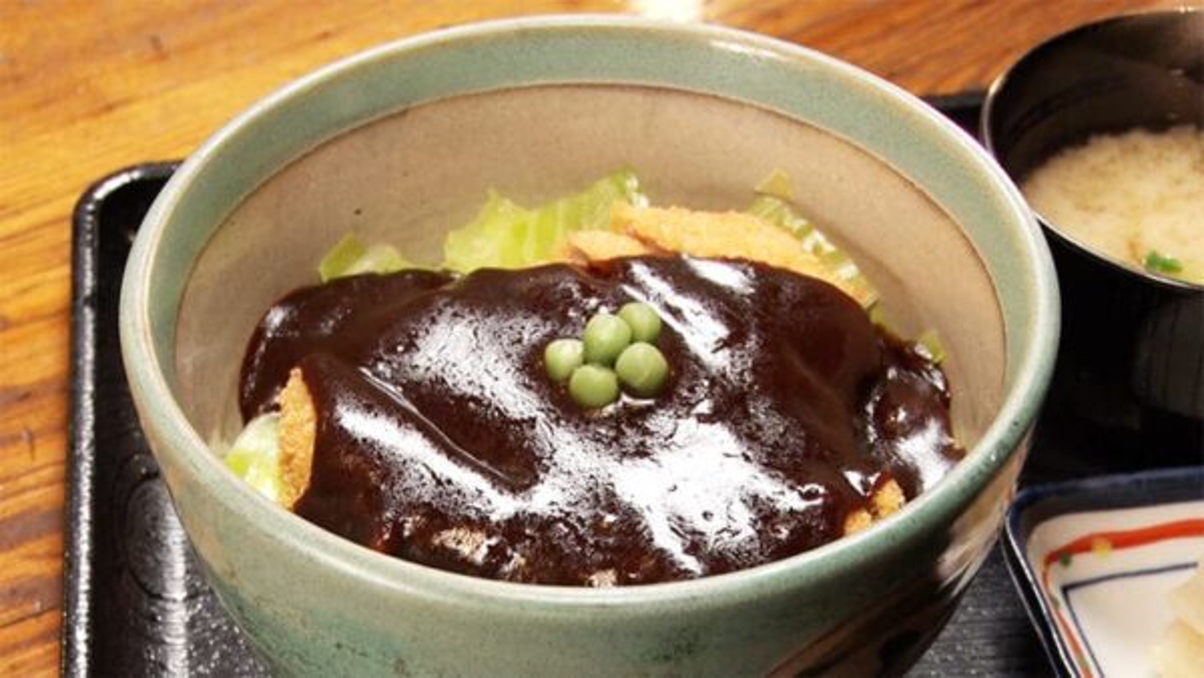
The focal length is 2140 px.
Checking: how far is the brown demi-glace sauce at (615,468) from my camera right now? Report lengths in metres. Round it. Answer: Somewhere near 0.35 m.
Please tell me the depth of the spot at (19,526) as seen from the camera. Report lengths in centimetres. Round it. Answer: Roughly 44 cm from the viewpoint.
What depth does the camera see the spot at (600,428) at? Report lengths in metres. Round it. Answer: Maybe 0.36 m.
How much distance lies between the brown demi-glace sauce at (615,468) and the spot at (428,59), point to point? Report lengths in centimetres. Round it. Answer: Approximately 10 cm.
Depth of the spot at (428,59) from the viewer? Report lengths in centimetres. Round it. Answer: It's roughly 41 cm from the lens.
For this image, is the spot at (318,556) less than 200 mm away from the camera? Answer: nope
